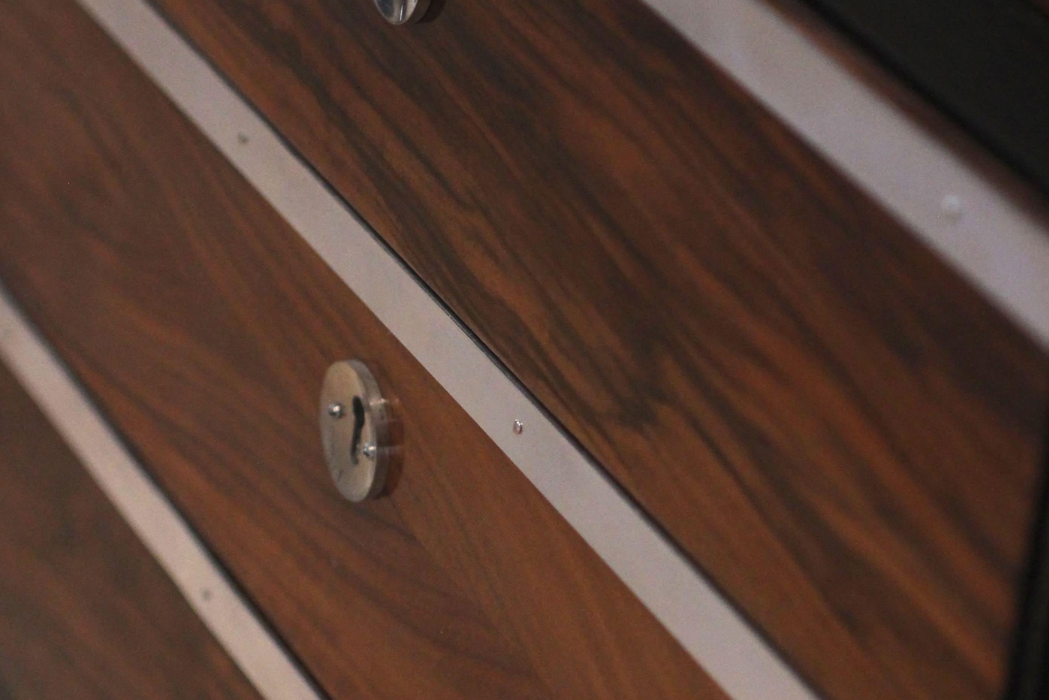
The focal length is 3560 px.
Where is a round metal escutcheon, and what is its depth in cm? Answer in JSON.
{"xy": [359, 431], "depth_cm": 74.1}
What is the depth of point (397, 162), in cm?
71.8
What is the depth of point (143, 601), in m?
0.882
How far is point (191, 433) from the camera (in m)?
0.835
